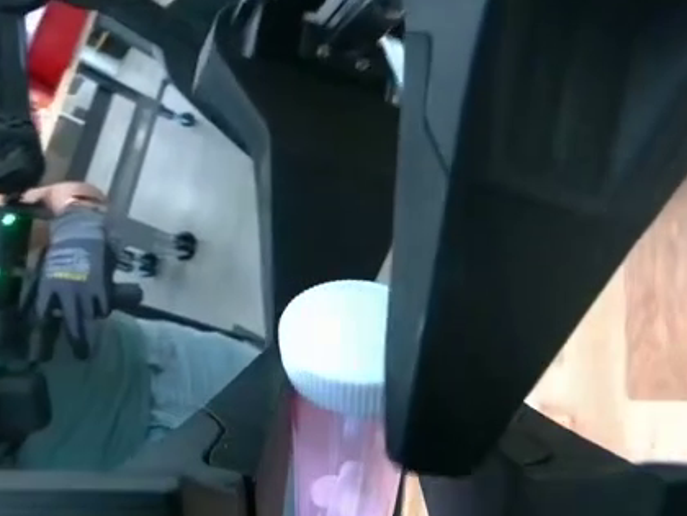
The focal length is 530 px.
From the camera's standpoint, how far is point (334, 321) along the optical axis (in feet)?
0.284

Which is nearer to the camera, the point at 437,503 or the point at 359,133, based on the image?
the point at 437,503

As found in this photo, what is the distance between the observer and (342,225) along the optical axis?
12.1cm

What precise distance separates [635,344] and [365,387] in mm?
368

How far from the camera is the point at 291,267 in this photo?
114 mm

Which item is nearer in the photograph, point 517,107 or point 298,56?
point 517,107

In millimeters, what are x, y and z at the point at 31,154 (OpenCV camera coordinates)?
(-345, -115, 554)

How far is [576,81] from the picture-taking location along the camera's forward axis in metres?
0.053

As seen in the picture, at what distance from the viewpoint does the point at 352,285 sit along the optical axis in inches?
3.66

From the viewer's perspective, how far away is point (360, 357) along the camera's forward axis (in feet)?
0.263

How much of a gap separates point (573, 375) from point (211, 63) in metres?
0.370

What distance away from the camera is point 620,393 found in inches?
14.95

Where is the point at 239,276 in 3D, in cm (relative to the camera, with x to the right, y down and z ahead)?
(-52.7, 9.1, 261.9)

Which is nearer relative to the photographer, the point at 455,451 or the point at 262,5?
the point at 455,451

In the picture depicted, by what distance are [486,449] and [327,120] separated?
8.4 cm

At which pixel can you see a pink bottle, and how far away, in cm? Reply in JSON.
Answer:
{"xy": [336, 452], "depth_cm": 9.1}

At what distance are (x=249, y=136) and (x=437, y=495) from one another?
0.284 ft

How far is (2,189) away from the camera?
54.3 centimetres
